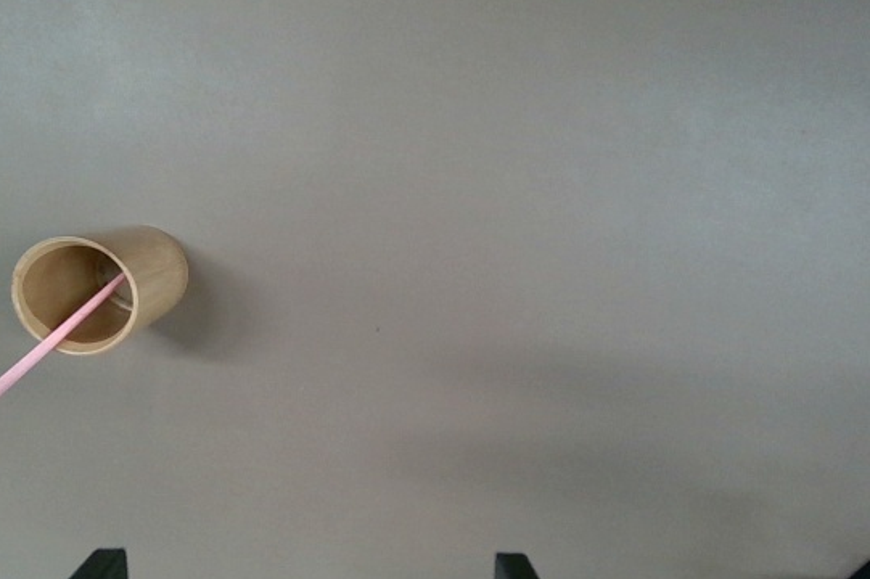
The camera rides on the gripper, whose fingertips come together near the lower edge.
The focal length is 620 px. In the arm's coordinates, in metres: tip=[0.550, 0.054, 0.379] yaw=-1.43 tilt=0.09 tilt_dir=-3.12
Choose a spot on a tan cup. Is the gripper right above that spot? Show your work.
Tan cup: at (60, 272)
Going straight down, the gripper lands at: (348, 316)
Gap right in the picture ≈ -0.218 m
Gap up in the picture ≈ 0.046 m
Picture right, in the arm's axes = (cos(yaw), sin(yaw)) = (cos(-1.43), sin(-1.43)) = (0.140, -0.990)
Picture up, in the arm's axes = (-sin(yaw), cos(yaw)) = (0.990, 0.140)
Move = gap right * picture right + gap up * picture up = -0.218 * (0.140, -0.990) + 0.046 * (0.990, 0.140) = (0.015, 0.222) m
Target = tip + move = (0.550, 0.054) + (0.015, 0.222) = (0.565, 0.276) m
Length of the move = sqrt(0.015^2 + 0.222^2) = 0.223 m
Lined up (within 0.02 m)? 0.223 >= 0.02, so no
